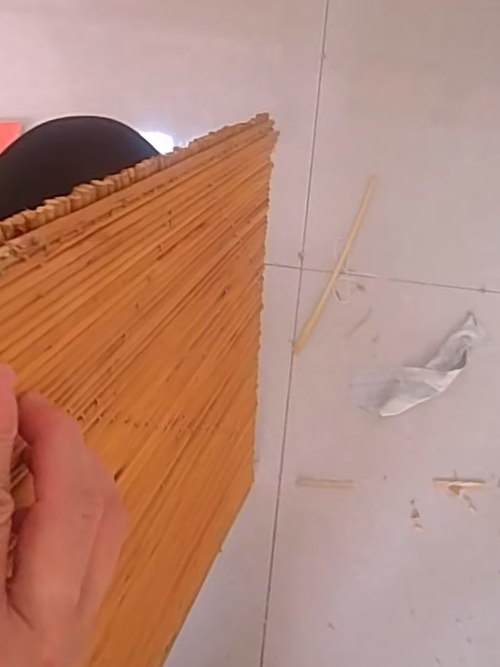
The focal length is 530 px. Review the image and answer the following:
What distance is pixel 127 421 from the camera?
0.291m

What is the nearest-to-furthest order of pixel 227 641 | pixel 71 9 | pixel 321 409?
pixel 227 641 < pixel 321 409 < pixel 71 9

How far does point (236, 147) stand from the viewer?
0.382m

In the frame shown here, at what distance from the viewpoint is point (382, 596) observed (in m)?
0.609

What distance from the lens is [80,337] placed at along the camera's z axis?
22.4cm

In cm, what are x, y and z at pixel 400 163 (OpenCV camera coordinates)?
(25.2, -28.3, 88.2)

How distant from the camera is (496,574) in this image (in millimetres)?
620

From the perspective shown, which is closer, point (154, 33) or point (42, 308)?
point (42, 308)

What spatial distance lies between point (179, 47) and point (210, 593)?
2.047 metres

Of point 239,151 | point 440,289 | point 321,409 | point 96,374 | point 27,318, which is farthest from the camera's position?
point 440,289

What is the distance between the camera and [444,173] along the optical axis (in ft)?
2.860

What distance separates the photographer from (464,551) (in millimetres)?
630

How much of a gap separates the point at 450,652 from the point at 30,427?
1.964 feet

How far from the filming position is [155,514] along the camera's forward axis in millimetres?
372

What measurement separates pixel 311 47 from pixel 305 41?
0.034 m

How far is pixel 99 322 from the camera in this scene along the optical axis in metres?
0.236

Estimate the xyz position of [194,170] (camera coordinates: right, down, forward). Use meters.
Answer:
(-0.033, -0.095, 0.309)

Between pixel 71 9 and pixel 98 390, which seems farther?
pixel 71 9

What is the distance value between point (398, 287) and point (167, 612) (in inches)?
20.45

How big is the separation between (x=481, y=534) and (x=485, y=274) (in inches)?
14.28

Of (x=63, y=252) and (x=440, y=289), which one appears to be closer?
(x=63, y=252)

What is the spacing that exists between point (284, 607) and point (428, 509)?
207mm

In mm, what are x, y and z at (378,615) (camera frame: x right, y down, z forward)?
(144, 317, 602)
